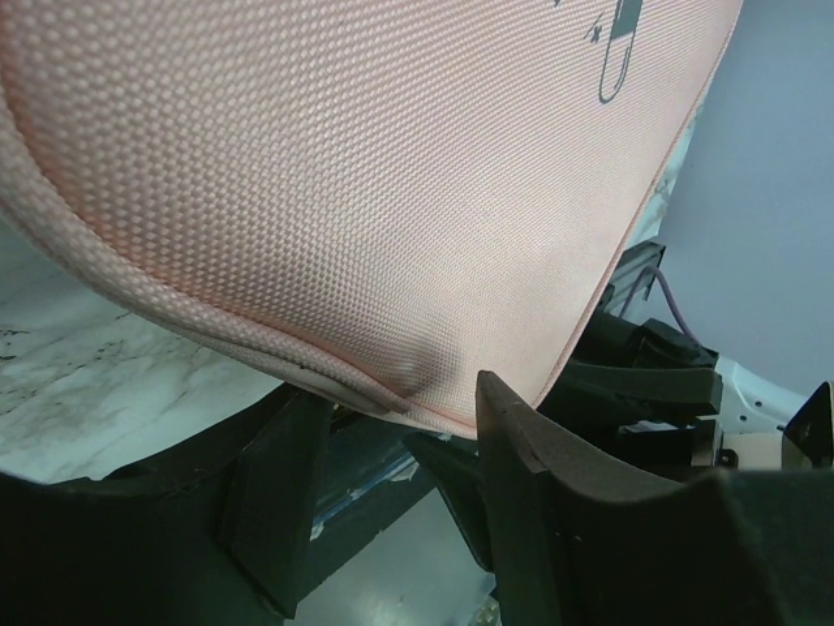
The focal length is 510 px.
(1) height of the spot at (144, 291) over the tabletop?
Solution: Its height is 8.5 centimeters.
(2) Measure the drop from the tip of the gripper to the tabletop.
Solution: The tips are 8.6 centimeters up.
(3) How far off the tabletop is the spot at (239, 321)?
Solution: Its height is 8.8 centimeters.
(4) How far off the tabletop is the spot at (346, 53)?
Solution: It's 8.7 centimeters up.
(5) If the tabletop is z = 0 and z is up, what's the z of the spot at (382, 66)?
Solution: Its height is 8.8 centimeters.
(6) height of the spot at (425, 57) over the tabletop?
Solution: Its height is 8.8 centimeters.
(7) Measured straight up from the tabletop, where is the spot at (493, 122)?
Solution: Its height is 9.2 centimeters.
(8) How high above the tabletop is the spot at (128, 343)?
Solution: Its height is 0.0 centimeters.
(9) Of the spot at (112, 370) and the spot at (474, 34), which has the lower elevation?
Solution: The spot at (112, 370) is lower.
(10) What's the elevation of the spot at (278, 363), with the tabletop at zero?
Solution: Its height is 8.9 centimeters.
